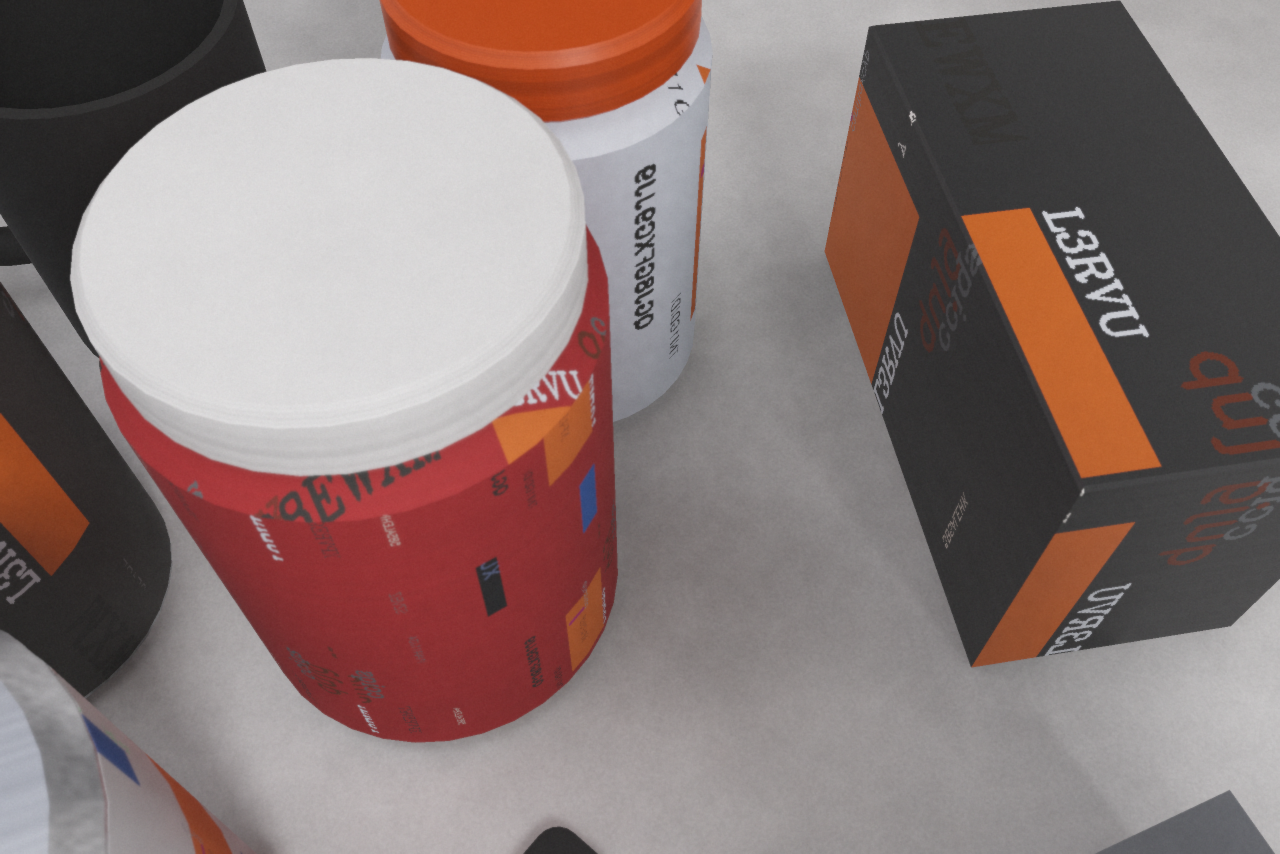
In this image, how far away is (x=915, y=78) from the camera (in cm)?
23.8

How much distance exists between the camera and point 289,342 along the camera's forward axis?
0.144 metres

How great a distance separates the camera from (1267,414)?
0.188m

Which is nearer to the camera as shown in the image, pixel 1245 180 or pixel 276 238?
pixel 276 238

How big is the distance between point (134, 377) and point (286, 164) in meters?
0.040

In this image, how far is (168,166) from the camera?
16.2cm

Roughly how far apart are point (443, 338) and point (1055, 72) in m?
0.162

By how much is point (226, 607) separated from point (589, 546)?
9.7 cm

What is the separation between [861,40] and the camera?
0.363 meters

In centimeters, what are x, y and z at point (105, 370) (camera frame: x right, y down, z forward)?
(-7.9, -0.8, 16.5)

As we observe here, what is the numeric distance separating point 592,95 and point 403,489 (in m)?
0.081

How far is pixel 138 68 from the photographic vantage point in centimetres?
28.2

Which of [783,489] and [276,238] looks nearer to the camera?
[276,238]

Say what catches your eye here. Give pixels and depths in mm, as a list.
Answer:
- jar [370,382]: 140 mm

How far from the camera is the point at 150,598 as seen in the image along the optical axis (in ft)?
0.780

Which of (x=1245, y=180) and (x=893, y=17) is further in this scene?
(x=893, y=17)

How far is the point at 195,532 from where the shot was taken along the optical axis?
172 mm

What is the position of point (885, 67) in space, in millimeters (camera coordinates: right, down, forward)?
(53, -78, 242)
